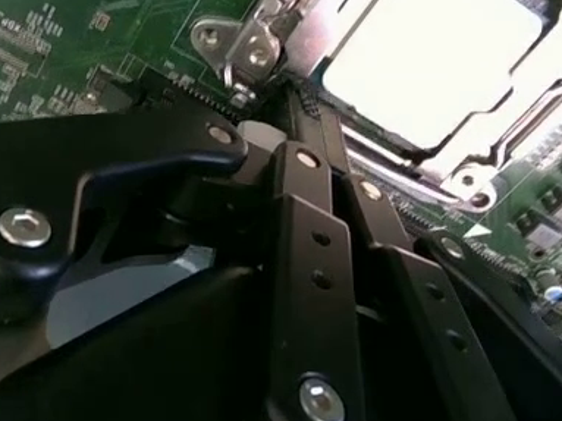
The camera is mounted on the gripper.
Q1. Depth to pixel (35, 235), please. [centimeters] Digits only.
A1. 7.3

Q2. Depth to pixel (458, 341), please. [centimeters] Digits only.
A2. 9.0

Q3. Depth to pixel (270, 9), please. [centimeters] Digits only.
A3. 13.6

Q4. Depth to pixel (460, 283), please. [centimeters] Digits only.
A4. 11.5

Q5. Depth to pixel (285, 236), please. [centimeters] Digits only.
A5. 9.2

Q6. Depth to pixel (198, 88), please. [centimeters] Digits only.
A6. 15.5

